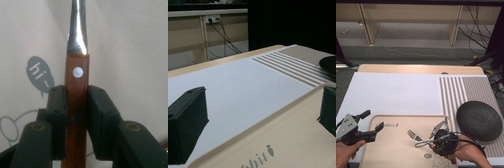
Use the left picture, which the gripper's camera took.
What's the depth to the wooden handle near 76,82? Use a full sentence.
In this image, the depth of the wooden handle near 76,82 is roughly 9.0 centimetres.
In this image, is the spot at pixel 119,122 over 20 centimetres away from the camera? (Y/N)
N
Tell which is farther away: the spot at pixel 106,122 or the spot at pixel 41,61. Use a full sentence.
Looking at the spot at pixel 106,122 and the spot at pixel 41,61, the one further back is the spot at pixel 41,61.
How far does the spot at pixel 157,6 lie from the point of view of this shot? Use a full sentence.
The estimated depth of the spot at pixel 157,6 from the camera is 14.1 centimetres.
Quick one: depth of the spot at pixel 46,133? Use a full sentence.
The z-distance from the camera to the spot at pixel 46,133 is 6.3 centimetres.
